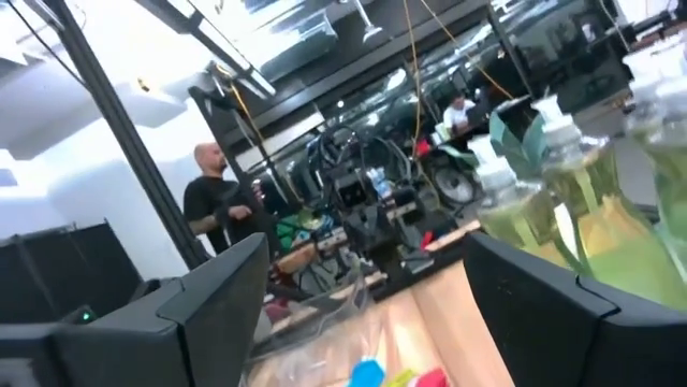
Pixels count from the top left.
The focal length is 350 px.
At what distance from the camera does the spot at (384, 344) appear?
56.9 centimeters
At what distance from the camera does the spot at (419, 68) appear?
439.6 centimeters
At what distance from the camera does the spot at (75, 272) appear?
316.7 centimeters
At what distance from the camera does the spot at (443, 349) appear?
48.1 centimeters
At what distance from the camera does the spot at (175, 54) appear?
353.2 centimeters
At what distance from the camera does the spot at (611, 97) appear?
449.2 centimeters
